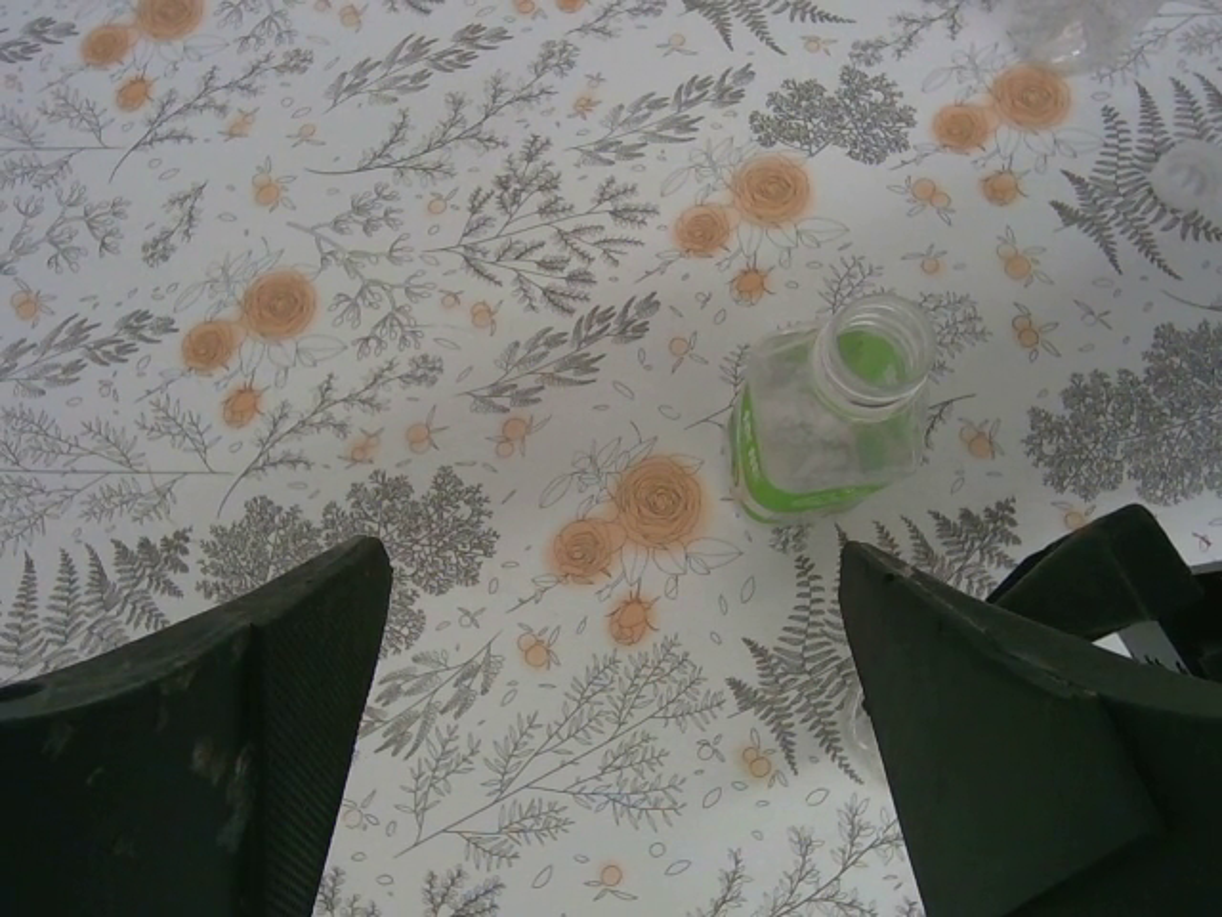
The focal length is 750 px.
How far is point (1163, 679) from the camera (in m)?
0.078
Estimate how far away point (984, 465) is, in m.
0.349
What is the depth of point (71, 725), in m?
0.066
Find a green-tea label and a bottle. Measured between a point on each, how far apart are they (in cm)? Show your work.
Green-tea label: pixel (770, 497), depth ≈ 27.3 cm
Bottle: pixel (1075, 37), depth ≈ 39.5 cm
Difference in the image plane ≈ 30.6 cm
Depth difference = 39.5 - 27.3 = 12.2 cm
Total distance = √(difference in the image plane² + depth difference²) = √(30.6² + 12.2²) = 32.9 cm
